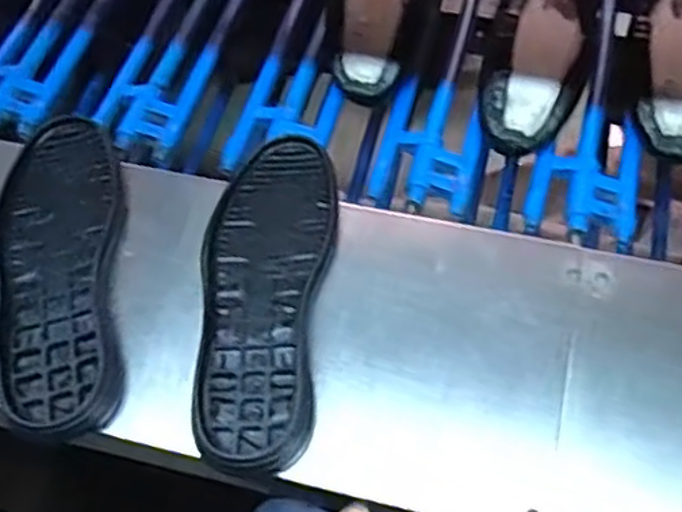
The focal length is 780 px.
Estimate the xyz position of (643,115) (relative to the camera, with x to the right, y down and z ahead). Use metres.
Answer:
(0.270, -0.125, 0.686)

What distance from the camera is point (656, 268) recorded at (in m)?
0.60

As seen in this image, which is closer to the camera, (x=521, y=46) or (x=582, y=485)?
(x=582, y=485)

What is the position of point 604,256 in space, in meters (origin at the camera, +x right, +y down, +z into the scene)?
(0.209, 0.001, 0.613)

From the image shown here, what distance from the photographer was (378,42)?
0.74m

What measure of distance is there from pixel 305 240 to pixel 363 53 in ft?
0.71

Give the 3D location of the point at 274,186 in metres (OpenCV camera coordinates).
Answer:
(-0.056, -0.059, 0.660)

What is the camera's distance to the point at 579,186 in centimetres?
68.2

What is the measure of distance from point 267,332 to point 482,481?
191mm

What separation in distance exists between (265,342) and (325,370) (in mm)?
51

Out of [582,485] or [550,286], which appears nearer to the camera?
[582,485]

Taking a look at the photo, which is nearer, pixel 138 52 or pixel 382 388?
pixel 382 388

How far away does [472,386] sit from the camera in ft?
1.85

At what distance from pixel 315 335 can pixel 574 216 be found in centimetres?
25.4

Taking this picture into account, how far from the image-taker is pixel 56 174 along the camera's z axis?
67.7cm

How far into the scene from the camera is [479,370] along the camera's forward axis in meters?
0.57

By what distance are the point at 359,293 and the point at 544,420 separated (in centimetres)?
16.9

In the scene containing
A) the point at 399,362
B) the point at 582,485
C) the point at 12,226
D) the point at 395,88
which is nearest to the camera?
the point at 582,485

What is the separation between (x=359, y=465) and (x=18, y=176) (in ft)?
1.26

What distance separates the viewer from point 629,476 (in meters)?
0.53

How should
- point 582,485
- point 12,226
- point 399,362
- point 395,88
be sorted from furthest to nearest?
point 395,88 → point 12,226 → point 399,362 → point 582,485

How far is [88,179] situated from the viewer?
67.7cm

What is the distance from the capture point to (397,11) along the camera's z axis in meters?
0.74
